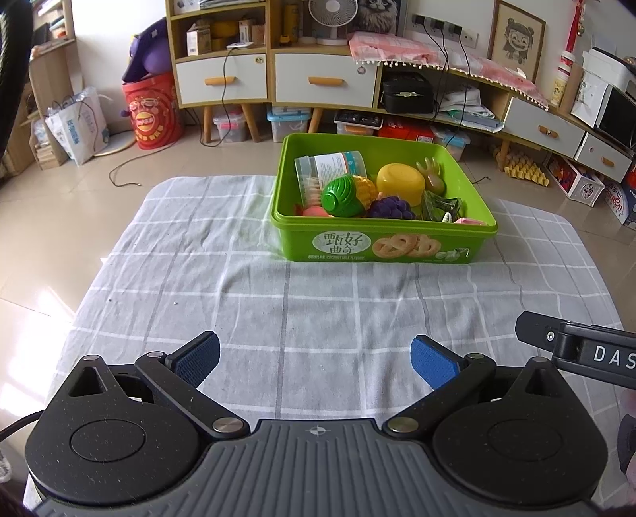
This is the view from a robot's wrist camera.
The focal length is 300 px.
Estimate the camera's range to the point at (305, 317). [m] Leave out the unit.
0.281
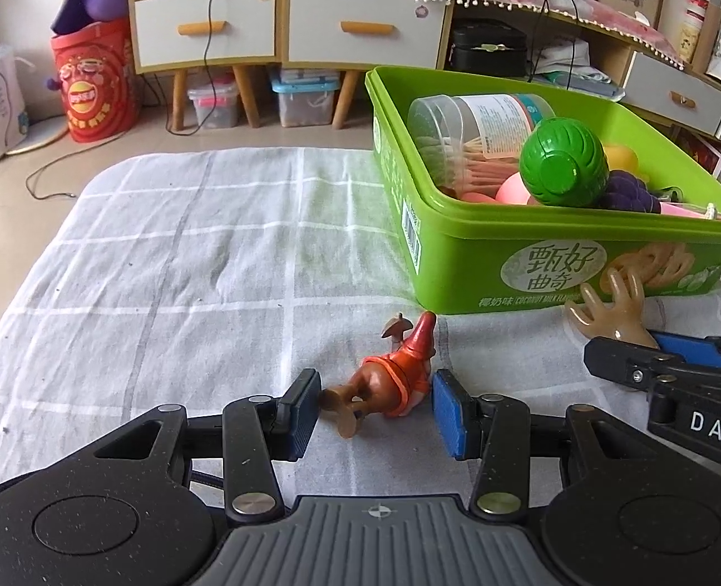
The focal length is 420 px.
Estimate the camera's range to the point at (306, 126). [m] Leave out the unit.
1.033
